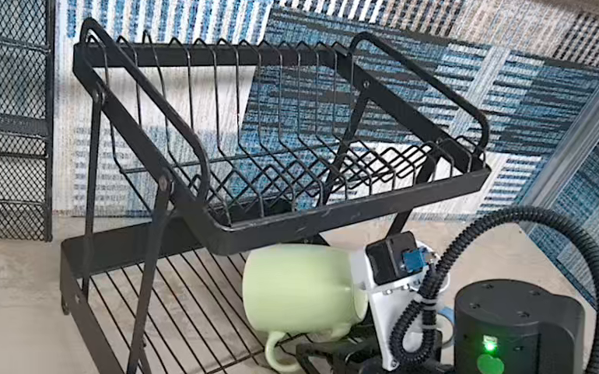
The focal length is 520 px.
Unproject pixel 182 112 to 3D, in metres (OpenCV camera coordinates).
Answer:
(-0.138, -0.076, 0.615)

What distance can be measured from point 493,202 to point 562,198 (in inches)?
4.56

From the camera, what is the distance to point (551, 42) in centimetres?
78.9

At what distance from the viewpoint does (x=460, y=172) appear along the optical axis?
1.422ft

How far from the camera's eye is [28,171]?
52.9cm

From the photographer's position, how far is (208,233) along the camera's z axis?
27.6 cm

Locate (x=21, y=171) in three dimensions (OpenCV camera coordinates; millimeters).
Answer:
(-288, -13, 526)

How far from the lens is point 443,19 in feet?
2.290

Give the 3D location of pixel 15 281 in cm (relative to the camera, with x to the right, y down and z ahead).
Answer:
(-28.9, 9.0, 50.1)

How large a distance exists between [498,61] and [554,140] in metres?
0.215

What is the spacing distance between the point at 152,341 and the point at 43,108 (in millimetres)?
238

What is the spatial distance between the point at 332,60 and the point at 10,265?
37.9cm

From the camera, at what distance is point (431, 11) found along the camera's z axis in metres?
0.686

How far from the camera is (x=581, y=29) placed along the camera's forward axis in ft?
2.610

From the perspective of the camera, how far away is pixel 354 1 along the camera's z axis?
0.637m

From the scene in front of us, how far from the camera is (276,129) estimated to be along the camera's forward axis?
0.679m

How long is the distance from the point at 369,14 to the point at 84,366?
48.0 centimetres
